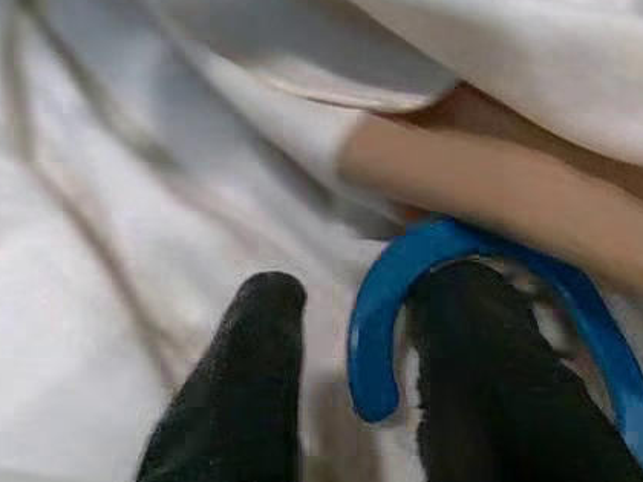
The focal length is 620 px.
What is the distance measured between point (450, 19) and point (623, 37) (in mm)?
26

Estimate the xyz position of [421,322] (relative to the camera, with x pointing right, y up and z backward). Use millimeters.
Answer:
(15, -12, -92)

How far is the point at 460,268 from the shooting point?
0.316ft

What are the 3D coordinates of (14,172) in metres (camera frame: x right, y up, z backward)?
(-0.066, 0.015, -0.131)

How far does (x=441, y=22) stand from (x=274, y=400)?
0.062 metres

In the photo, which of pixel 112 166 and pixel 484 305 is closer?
pixel 484 305

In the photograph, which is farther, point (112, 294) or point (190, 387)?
point (112, 294)

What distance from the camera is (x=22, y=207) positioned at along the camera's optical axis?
0.416 ft

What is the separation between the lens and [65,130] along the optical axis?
0.138 meters

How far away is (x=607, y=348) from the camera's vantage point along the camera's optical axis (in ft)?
0.352

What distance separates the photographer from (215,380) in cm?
7.4

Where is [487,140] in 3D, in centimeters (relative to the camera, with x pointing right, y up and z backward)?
(2.7, 1.7, -10.1)

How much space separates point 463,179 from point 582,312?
0.033m

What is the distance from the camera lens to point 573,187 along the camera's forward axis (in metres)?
0.094

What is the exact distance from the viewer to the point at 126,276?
0.124 meters

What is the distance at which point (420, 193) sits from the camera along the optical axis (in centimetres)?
10.2

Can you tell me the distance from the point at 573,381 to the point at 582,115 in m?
0.044

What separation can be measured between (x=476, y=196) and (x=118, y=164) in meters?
0.079

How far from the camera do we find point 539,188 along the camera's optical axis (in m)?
0.094

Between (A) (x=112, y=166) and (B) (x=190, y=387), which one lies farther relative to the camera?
(A) (x=112, y=166)

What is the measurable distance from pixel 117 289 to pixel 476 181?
0.072 m
